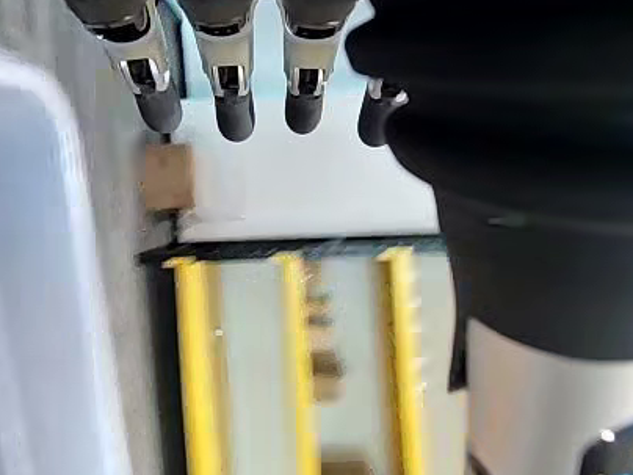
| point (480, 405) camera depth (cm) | 8.1 |
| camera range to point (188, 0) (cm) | 9.5 |
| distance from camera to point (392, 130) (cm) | 7.5 |
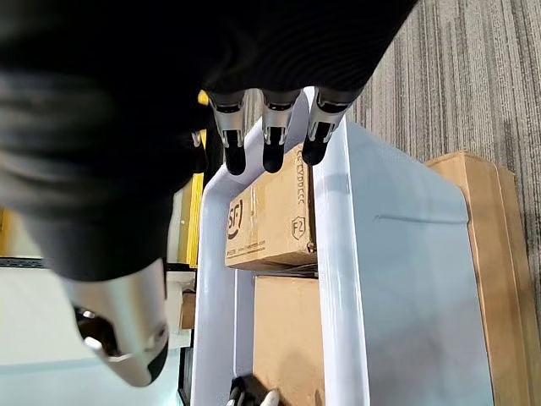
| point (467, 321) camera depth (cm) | 30.9 |
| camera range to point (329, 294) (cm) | 19.1 |
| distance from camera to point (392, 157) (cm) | 27.8 |
